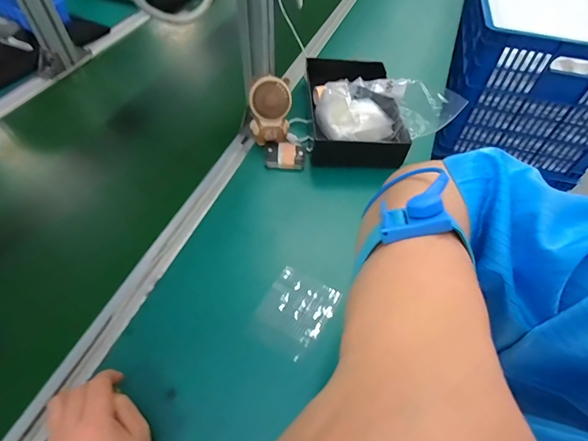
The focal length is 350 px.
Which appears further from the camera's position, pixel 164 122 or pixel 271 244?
pixel 164 122

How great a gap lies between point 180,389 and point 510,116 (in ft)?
3.50

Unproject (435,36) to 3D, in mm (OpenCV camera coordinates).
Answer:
(825, -1075, 2028)

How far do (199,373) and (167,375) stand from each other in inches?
1.34

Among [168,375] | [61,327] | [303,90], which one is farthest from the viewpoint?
[303,90]

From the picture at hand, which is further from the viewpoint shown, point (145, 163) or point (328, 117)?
point (145, 163)

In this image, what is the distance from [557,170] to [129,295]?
3.987 ft

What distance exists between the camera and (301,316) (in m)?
0.44

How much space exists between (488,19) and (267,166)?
2.308ft

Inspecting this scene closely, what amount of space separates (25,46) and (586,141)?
139.0 centimetres

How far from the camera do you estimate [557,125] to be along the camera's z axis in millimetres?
962

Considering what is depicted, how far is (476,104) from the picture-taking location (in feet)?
3.22

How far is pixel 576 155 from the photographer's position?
1009 mm

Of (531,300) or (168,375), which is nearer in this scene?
(531,300)

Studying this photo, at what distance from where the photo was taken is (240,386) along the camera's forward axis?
38.3cm

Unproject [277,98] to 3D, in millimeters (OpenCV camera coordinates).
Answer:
(-25, -194, 561)

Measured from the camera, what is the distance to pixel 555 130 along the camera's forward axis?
97.6cm

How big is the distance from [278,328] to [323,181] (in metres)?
0.26

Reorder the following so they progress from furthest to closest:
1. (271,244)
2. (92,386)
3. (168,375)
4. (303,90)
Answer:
(303,90), (271,244), (168,375), (92,386)

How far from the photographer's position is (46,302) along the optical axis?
562 mm

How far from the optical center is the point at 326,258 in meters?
0.50

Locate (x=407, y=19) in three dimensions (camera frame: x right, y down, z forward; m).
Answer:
(0.649, -1.147, 1.984)

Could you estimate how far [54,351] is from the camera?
1.785 ft
